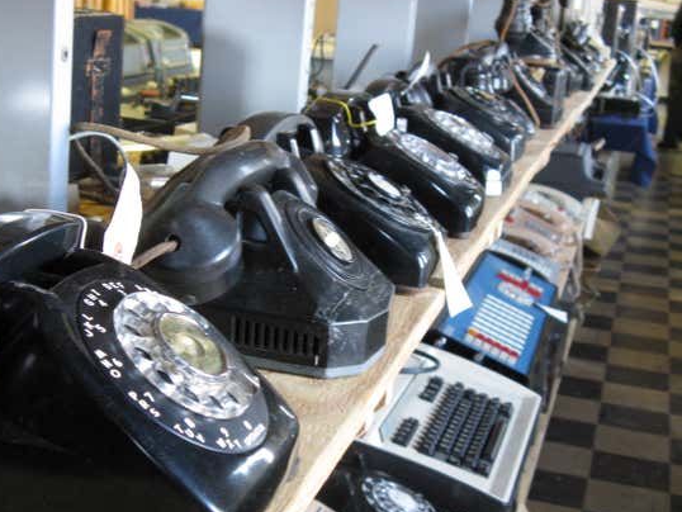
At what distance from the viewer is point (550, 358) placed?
305 cm

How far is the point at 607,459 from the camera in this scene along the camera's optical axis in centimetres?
326

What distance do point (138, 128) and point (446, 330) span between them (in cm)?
79

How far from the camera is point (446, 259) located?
4.54ft

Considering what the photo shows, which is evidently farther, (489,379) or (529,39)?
(529,39)

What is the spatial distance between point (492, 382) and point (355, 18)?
1010mm

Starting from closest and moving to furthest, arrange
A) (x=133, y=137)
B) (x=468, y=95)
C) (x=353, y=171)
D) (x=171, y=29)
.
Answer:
(x=133, y=137)
(x=353, y=171)
(x=468, y=95)
(x=171, y=29)

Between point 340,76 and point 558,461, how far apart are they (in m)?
1.31

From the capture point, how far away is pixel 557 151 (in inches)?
167

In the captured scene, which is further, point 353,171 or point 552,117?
point 552,117

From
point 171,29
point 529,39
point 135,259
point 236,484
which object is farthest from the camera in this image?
point 171,29

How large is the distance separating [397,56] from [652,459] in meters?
1.44

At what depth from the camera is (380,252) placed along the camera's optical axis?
1.34 metres

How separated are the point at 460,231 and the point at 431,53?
2098 millimetres

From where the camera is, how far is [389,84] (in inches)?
71.4

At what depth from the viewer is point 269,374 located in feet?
3.55

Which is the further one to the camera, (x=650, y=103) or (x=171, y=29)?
(x=650, y=103)

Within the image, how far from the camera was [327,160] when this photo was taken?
1.38 meters

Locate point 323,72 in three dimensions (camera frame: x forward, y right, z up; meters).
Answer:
(4.08, -0.06, 0.67)

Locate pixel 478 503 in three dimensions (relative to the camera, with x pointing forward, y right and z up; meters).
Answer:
(1.84, 0.23, -0.41)

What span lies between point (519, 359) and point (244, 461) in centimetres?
174

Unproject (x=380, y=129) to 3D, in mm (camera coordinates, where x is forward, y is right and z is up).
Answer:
(1640, 58, 185)

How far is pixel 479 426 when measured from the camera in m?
2.06
